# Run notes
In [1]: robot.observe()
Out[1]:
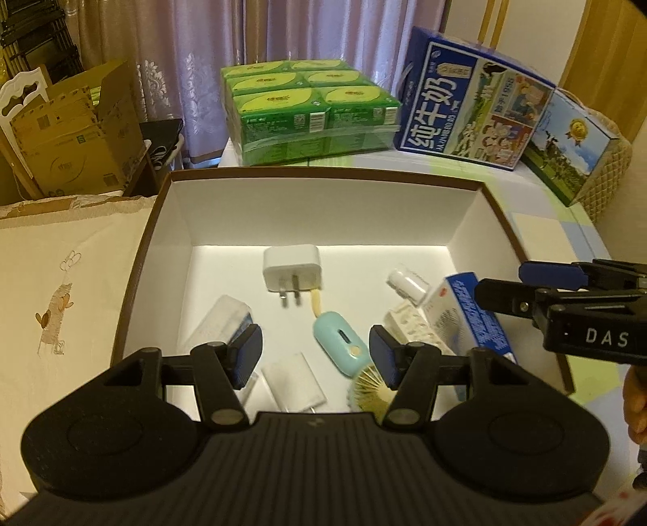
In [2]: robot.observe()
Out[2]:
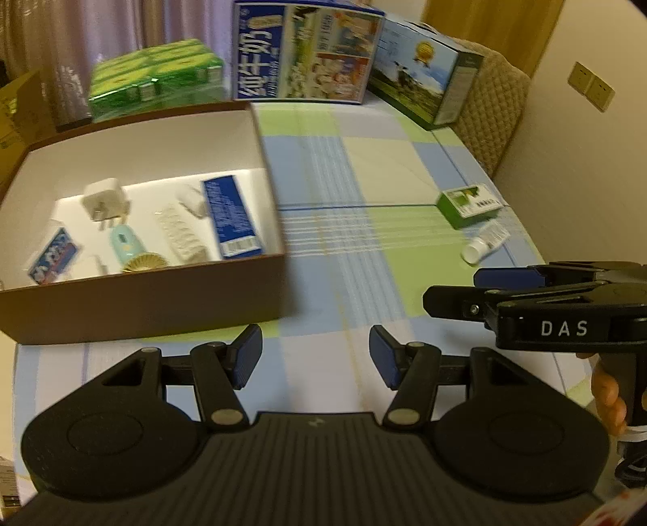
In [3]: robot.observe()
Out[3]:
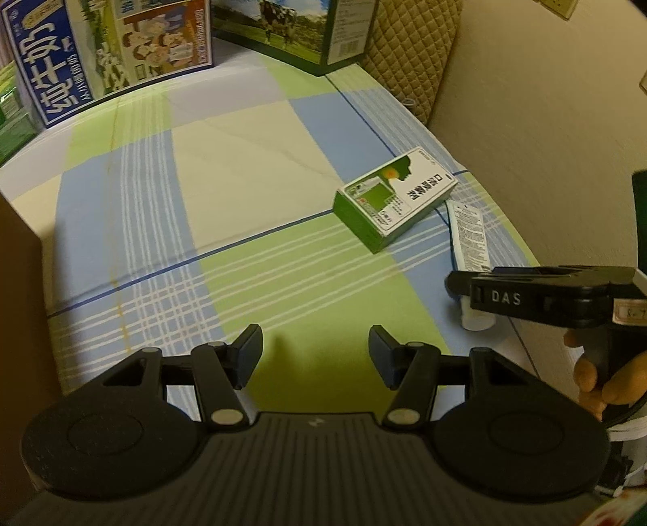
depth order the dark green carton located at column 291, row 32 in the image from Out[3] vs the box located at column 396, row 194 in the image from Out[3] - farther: dark green carton
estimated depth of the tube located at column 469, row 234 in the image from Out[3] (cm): 26.7
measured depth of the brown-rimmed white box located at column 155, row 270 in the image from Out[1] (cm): 23.3
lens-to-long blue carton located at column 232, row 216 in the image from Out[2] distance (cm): 29.4
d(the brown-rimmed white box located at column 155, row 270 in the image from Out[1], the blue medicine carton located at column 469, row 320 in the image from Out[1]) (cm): 28.5
